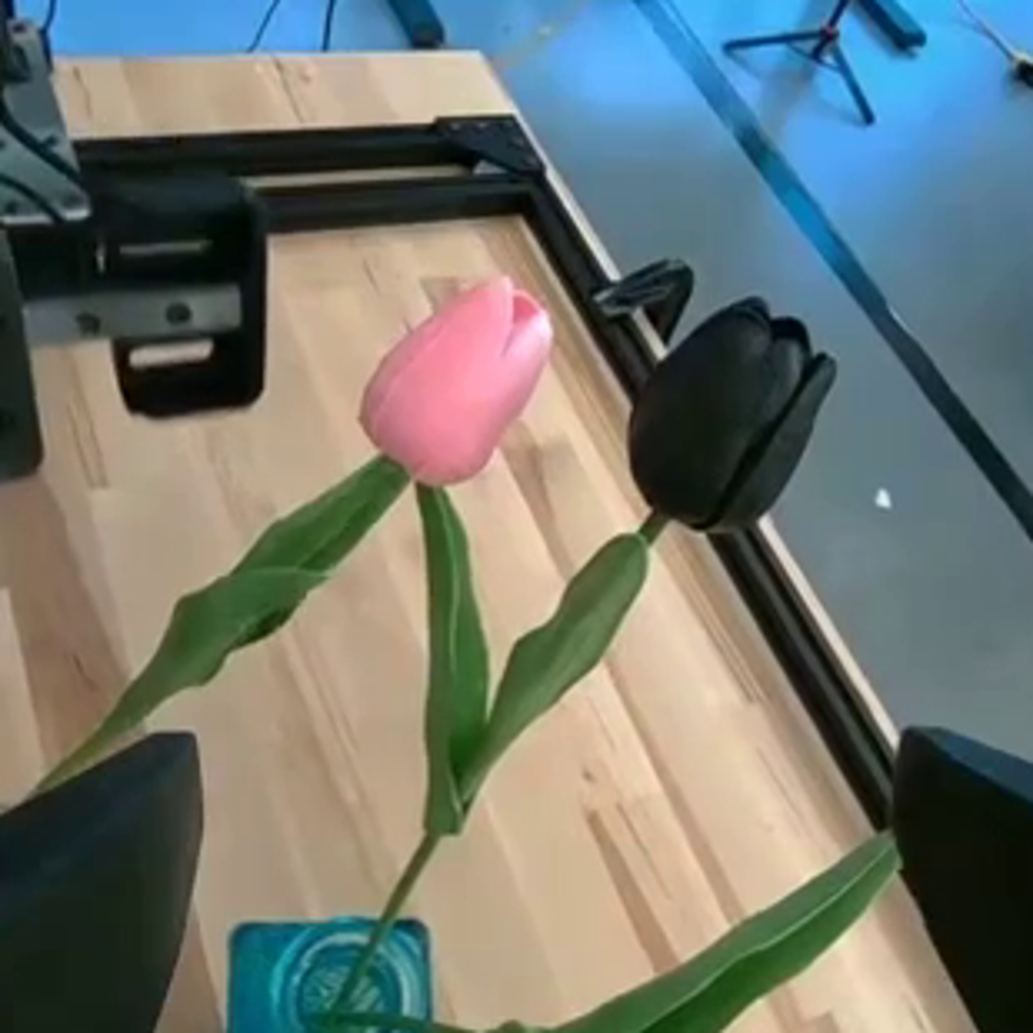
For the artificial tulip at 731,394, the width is 3 centimetres.
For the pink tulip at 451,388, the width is 3 centimetres.
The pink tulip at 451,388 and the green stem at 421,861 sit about 14 centimetres from each other.
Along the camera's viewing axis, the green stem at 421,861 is 30 centimetres out.
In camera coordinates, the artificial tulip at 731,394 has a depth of 21 centimetres.
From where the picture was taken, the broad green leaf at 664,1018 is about 22 centimetres away.
